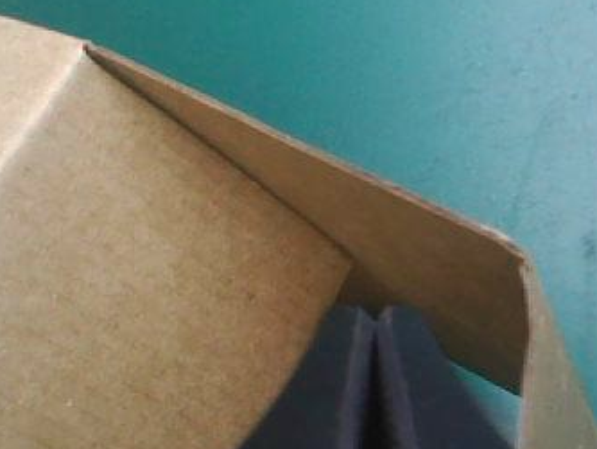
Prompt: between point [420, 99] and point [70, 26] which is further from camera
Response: It would be point [70, 26].

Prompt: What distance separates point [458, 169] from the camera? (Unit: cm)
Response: About 35.4 centimetres.

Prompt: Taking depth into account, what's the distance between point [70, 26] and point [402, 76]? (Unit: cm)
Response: My estimate is 18.3 centimetres.

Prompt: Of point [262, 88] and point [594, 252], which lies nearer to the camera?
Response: Closer: point [594, 252]

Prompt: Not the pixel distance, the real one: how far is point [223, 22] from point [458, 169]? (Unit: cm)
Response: Around 13.9 centimetres.

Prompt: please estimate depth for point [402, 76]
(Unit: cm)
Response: Its depth is about 37.2 centimetres.

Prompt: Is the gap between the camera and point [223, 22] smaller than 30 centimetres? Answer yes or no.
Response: No

